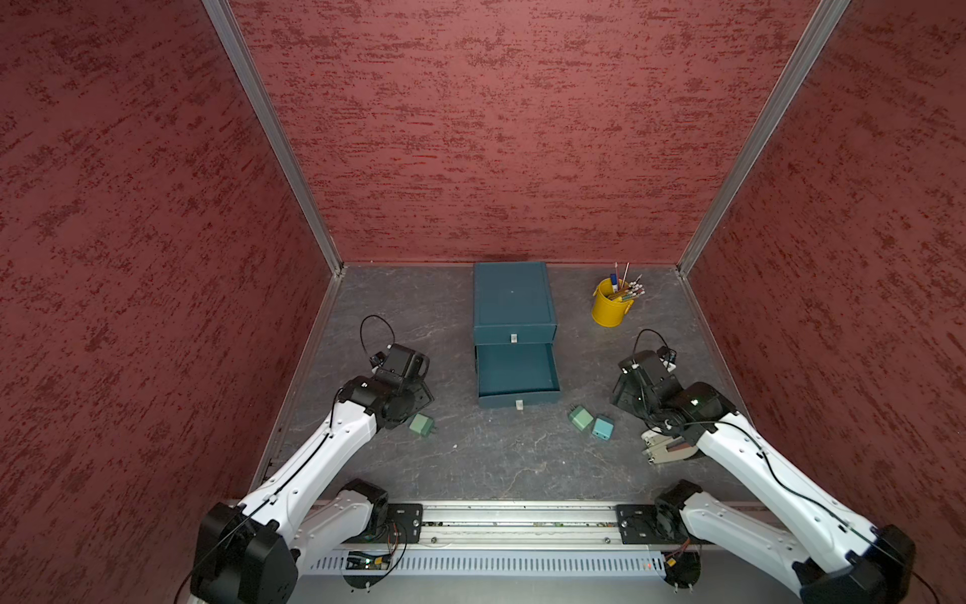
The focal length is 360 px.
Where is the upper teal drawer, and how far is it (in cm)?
(493, 333), 82.8 cm
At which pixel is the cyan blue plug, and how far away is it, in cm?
(603, 429), 86.7 cm
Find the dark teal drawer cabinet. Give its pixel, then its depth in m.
(518, 337), 0.831 m
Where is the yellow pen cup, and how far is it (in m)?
(608, 312), 1.039 m
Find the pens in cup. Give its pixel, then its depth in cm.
(628, 289), 95.1 cm
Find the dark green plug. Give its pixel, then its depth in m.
(421, 424), 0.868 m
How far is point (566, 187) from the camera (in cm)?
103.8
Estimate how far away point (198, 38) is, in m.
0.692
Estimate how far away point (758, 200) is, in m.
0.930
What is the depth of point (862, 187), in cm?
66.8
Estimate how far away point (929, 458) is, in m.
0.567
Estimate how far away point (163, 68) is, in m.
0.616
